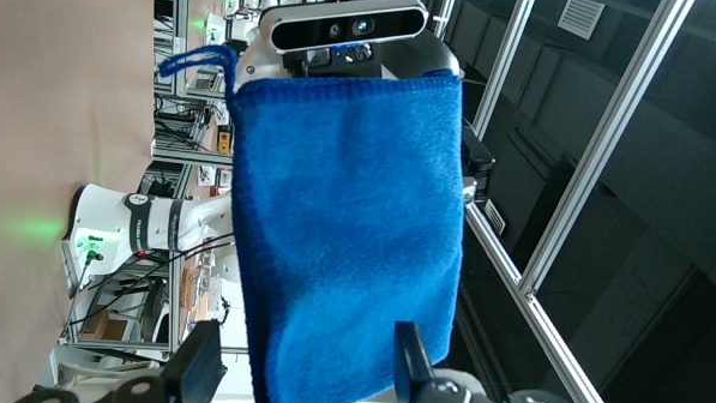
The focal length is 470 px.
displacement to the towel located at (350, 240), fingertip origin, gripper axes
16mm right, 41mm up, 11mm forward
